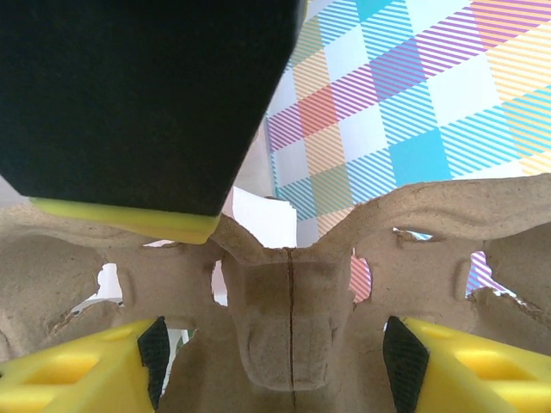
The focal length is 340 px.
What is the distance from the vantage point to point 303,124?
73.6 cm

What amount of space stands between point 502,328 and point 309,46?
748 mm

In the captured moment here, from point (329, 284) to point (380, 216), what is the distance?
25mm

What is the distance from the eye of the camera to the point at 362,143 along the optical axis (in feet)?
2.095

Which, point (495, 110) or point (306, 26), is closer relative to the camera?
point (495, 110)

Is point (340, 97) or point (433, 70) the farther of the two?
point (340, 97)

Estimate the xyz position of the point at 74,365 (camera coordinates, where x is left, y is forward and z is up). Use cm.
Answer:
(4.1, 7.0, -3.3)

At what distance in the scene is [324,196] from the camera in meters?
0.684

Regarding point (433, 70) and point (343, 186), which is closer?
point (433, 70)

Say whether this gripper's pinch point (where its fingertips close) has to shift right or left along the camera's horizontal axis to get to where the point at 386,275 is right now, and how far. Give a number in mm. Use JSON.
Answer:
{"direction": "right", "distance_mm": 38}

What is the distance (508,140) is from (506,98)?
0.063m

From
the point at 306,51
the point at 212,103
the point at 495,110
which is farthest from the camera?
the point at 306,51

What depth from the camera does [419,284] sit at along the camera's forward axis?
0.114 meters

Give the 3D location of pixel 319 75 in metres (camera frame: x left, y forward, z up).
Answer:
(-0.103, 0.717, 0.282)

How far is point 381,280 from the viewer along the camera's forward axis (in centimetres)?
11.5

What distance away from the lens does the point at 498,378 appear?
67 millimetres

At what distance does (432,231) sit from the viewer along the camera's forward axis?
94mm

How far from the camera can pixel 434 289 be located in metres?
0.114

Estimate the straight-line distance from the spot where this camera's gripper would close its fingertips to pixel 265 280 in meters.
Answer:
0.015

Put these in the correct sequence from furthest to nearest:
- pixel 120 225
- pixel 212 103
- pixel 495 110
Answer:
pixel 495 110
pixel 120 225
pixel 212 103

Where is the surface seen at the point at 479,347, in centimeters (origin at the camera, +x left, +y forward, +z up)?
(-4.3, 7.0, -2.9)

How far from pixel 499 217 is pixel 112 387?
0.314ft

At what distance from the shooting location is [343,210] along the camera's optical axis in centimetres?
65.2

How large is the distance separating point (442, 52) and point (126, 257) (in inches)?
24.34

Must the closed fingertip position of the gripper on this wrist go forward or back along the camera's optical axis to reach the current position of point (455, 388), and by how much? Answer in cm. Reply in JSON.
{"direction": "back", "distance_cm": 3.4}

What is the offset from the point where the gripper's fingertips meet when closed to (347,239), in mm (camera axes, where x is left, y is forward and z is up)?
(-20, 3, 26)

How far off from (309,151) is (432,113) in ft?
0.820
